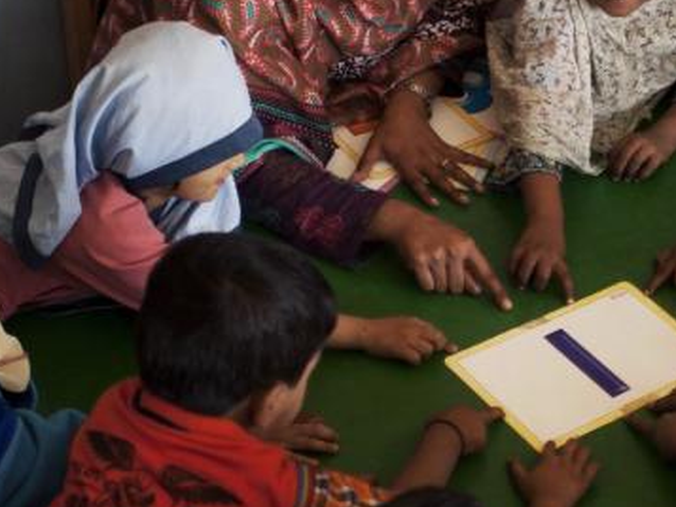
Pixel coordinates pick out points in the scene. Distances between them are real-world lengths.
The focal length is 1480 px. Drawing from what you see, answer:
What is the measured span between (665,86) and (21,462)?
1222 mm

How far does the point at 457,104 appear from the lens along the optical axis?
240 centimetres

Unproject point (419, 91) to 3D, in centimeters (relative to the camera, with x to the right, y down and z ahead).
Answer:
(13, -26, 239)

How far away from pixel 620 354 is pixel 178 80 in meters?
0.64

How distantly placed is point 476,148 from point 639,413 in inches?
26.1

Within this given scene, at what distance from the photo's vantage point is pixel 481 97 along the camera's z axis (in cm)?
241

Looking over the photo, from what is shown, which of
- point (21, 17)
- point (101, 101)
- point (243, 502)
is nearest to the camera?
point (243, 502)

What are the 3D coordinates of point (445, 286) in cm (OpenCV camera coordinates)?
(14, 4, 195)

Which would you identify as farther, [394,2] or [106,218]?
[394,2]

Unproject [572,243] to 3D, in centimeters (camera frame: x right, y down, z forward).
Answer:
(33, -1, 205)

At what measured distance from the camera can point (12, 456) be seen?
161 centimetres

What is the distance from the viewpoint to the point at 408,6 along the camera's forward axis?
2388 mm

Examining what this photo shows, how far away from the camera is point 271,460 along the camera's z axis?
56.9 inches

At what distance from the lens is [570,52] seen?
7.38 ft

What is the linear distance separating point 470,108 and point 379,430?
811mm

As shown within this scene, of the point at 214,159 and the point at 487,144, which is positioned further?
the point at 487,144

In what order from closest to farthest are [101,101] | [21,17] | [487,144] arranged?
1. [101,101]
2. [487,144]
3. [21,17]

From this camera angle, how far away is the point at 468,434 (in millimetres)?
1676

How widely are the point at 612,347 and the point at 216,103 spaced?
58 centimetres

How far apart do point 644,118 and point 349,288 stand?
0.66 metres

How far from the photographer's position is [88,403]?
5.90 ft

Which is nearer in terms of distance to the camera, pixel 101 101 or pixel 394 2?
pixel 101 101

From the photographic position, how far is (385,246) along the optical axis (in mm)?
2036
